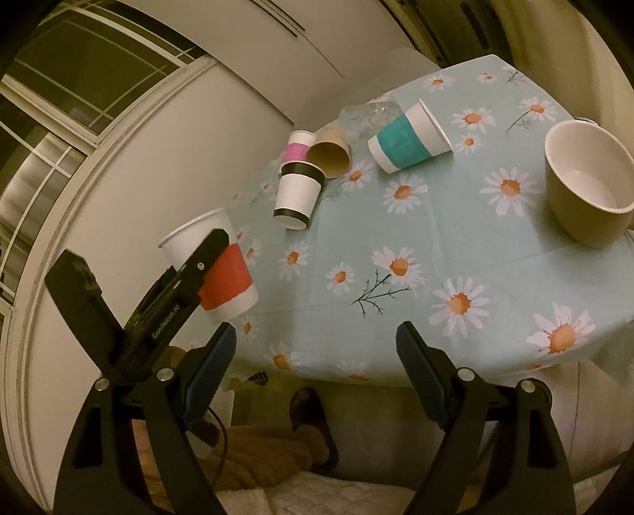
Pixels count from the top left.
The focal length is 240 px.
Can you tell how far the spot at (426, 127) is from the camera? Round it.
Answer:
Roughly 8in
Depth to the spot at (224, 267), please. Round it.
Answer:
Roughly 8in
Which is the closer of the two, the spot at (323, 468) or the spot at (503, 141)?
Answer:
The spot at (503, 141)
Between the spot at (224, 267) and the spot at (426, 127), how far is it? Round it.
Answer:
Roughly 10in
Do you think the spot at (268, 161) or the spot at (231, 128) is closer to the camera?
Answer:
The spot at (231, 128)
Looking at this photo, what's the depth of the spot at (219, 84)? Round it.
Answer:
Roughly 44in
